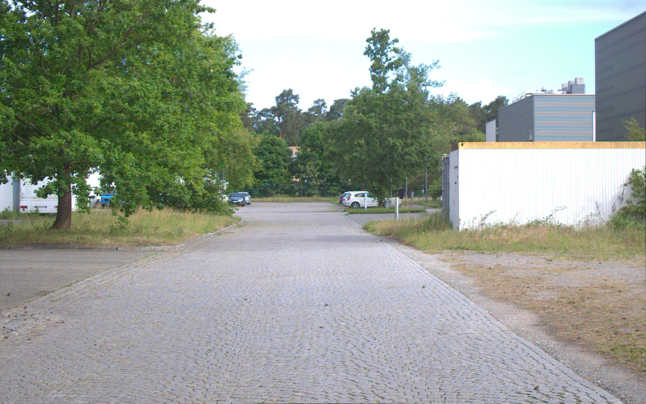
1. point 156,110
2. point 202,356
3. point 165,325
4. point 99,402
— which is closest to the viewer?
point 99,402

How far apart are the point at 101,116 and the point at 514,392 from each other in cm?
2303

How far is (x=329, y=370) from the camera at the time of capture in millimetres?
9649

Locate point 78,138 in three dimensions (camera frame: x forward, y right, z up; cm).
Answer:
(2865, -602, 146)

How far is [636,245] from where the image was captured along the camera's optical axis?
28.4m

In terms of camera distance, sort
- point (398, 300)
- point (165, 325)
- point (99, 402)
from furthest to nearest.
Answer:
point (398, 300)
point (165, 325)
point (99, 402)

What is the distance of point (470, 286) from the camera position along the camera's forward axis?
1775 centimetres

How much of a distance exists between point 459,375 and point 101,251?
19802 millimetres

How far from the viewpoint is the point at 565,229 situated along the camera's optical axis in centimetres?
3060

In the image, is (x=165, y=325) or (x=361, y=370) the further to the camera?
(x=165, y=325)

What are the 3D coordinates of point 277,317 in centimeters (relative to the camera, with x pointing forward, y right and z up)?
(1369, -52, -141)

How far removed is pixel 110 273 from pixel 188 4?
14.7 m

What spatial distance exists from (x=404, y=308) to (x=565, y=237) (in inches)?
599

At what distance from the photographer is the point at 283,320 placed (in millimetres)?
13480

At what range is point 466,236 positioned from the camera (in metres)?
30.1

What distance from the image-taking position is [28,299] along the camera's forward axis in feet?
53.2

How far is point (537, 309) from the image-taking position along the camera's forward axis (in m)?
14.5

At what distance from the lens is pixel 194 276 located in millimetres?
20452

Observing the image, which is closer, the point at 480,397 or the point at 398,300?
the point at 480,397

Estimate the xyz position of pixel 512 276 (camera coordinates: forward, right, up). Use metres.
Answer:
(19.92, 3.32, -1.34)

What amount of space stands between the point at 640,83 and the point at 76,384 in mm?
56231

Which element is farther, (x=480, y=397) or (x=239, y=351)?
(x=239, y=351)

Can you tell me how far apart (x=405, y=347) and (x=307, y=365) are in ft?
4.76
